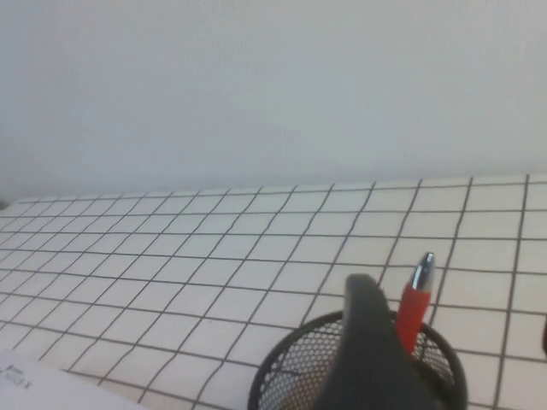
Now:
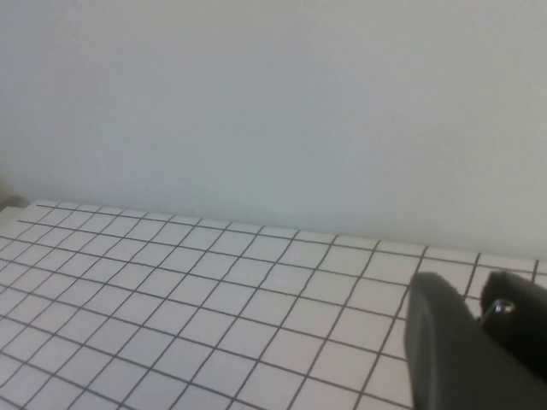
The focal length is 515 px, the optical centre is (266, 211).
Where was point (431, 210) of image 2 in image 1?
[375, 145]
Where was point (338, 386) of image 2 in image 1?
[298, 293]
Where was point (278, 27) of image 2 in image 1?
out of view
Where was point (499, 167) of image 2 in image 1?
[426, 91]
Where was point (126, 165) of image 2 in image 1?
[100, 146]
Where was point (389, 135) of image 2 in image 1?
[329, 75]
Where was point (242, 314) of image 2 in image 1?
[212, 255]
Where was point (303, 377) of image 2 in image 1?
[267, 291]
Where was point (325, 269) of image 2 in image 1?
[286, 212]
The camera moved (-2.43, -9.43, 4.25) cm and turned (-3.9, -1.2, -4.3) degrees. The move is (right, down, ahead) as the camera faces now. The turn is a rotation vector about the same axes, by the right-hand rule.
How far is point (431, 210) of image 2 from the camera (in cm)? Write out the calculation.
Same point in image 1: (375, 145)
Lens distortion: small
Corrected for the turn = (375, 145) rotated by (3.9, 1.2, 4.3) degrees = (394, 118)
Parallax in y = 118 − 210 = -92 px
Pixels from centre = 118 − 211 = -93 px
Depth = (focal length × move down − pixels from centre × move ahead) / parallax = (515 × (-9.43) − (-93) × 4.25) / (-92) = (-4856.45 − (-395.25)) / (-92) = -4461.2 / (-92) = 48.5 cm
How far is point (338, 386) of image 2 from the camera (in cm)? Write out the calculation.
Same point in image 1: (298, 293)
Lens distortion: small
Corrected for the turn = (298, 293) rotated by (3.9, 1.2, 4.3) degrees = (304, 260)
Parallax in y = 260 − 386 = -126 px
Pixels from centre = 260 − 211 = 49 px
Depth = (focal length × move down − pixels from centre × move ahead) / parallax = (515 × (-9.43) − 49 × 4.25) / (-126) = (-4856.45 − 208.25) / (-126) = -5064.7 / (-126) = 40.2 cm
